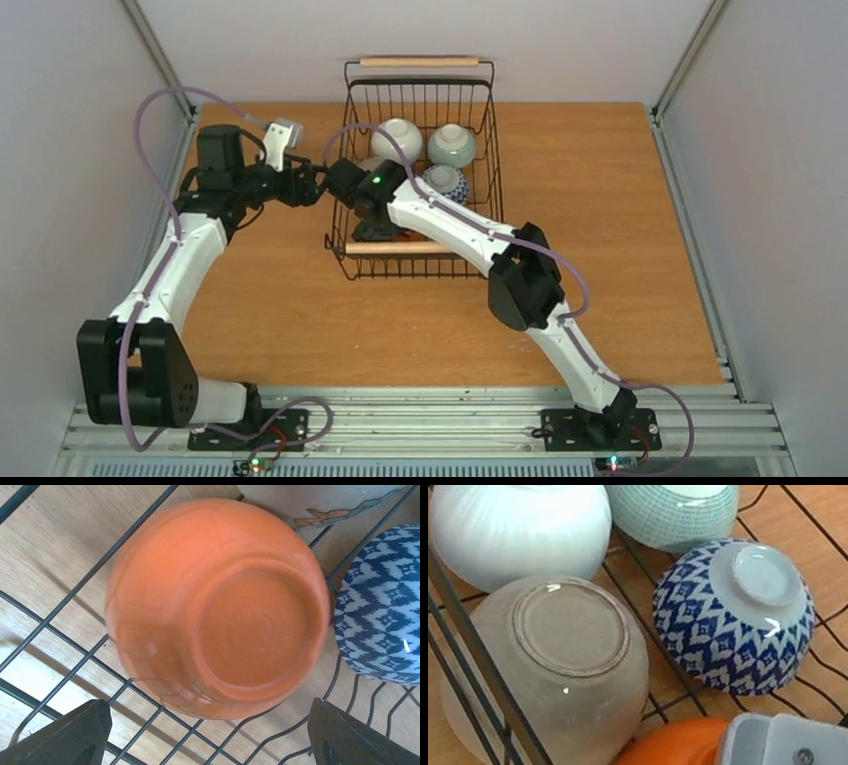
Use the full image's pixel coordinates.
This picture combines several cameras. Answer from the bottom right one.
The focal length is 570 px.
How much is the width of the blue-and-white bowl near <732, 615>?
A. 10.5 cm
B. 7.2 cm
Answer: A
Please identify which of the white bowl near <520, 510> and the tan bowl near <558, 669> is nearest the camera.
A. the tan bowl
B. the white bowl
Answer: A
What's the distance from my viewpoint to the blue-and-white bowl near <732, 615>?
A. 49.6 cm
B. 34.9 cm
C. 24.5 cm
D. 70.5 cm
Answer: B
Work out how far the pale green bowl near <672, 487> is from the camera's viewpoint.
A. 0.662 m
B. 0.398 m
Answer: B
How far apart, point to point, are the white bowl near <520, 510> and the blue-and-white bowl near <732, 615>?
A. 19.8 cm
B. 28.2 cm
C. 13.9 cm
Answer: C
